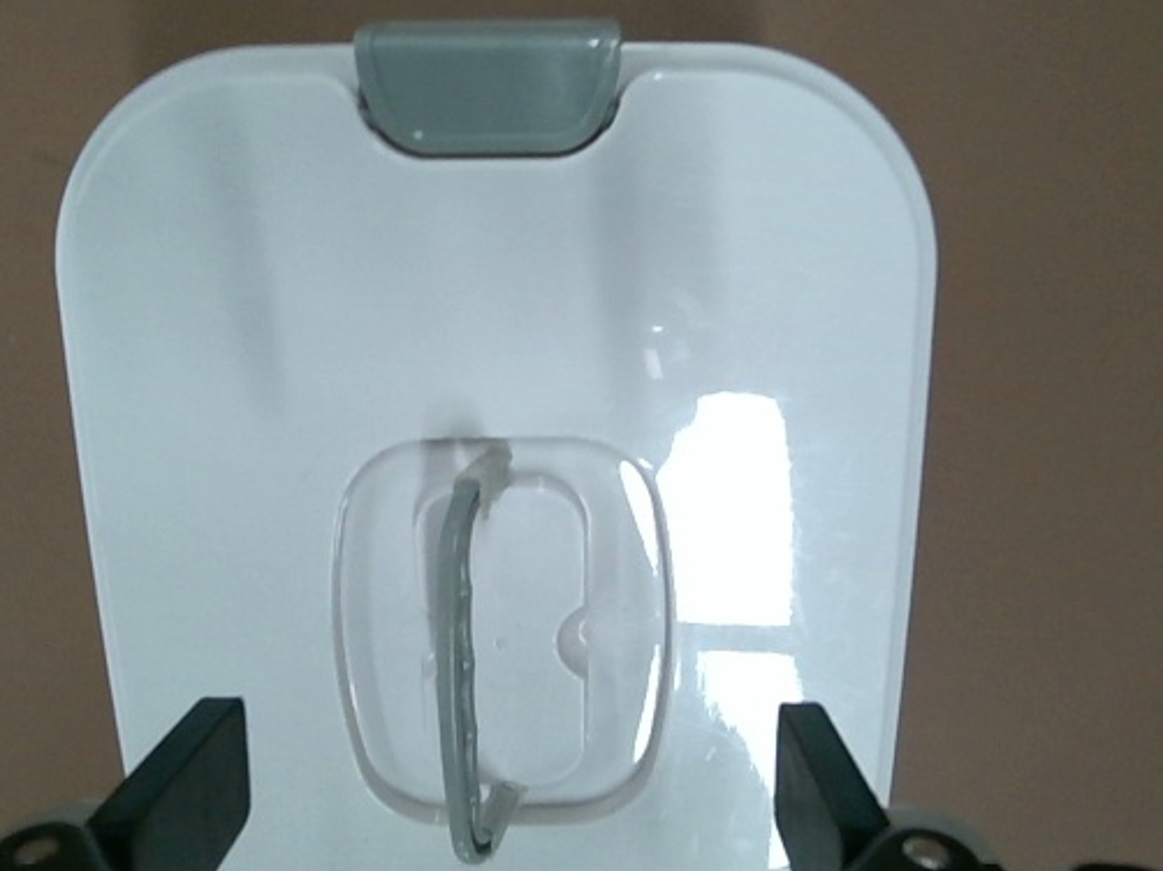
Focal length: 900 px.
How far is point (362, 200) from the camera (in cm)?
22.7
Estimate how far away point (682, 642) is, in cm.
26.3
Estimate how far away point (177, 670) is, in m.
0.259
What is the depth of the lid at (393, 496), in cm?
25.0
